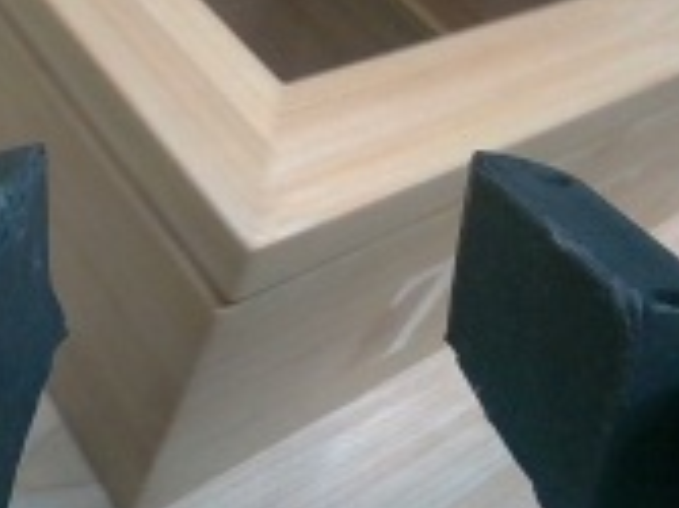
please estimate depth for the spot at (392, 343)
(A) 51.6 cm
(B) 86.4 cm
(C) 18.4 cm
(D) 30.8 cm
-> C
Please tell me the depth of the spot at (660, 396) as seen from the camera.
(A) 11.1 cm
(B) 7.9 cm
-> B
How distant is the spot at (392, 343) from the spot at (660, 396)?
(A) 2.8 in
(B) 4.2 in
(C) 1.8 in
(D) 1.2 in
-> B
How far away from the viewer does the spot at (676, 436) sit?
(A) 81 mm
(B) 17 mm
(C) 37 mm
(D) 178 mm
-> A
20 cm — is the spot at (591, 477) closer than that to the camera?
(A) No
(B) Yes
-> B
